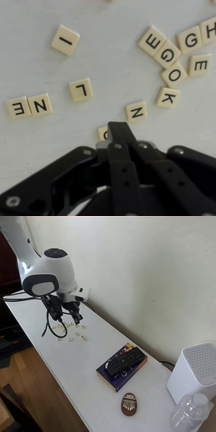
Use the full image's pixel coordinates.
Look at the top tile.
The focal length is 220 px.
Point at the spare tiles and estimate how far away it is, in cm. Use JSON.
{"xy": [174, 75], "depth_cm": 20.0}
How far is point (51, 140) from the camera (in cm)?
21.8
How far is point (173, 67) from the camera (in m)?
0.196
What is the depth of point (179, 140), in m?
0.237
